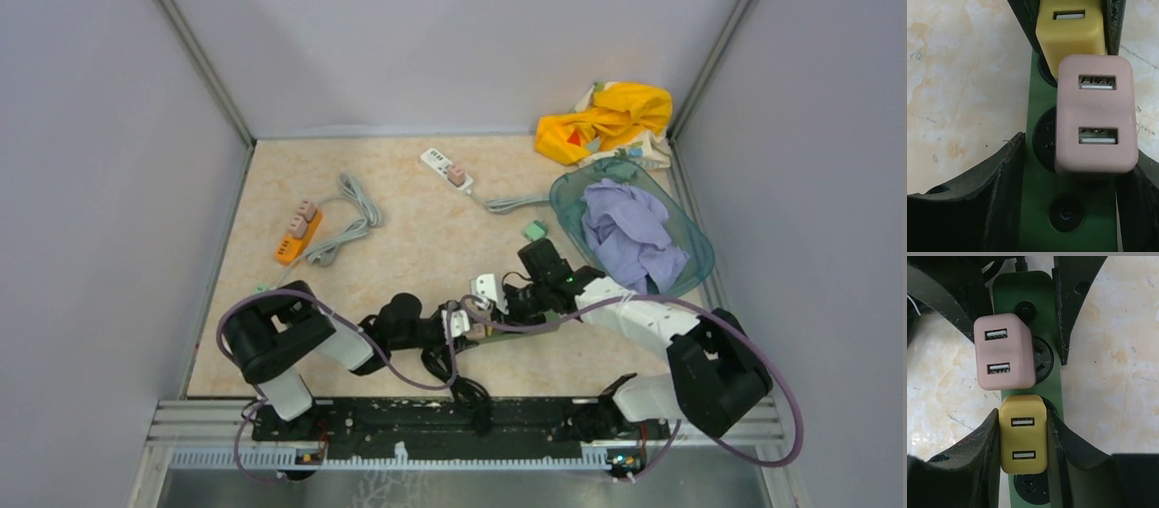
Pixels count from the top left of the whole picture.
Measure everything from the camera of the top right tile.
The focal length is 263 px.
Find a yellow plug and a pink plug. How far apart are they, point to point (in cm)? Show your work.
Yellow plug: at (1070, 21), depth ≈ 9.7 cm
Pink plug: at (1095, 115), depth ≈ 8.2 cm
Gap across the image ≈ 3.5 cm
Depth gap = 9.7 − 8.2 = 1.5 cm
Distance = √(gap across the image² + depth gap²) = √(3.5² + 1.5²) = 3.8 cm
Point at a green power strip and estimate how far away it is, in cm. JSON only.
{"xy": [1040, 204], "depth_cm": 12.1}
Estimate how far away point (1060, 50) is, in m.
0.100
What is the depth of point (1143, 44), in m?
0.180
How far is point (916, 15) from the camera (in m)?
0.221
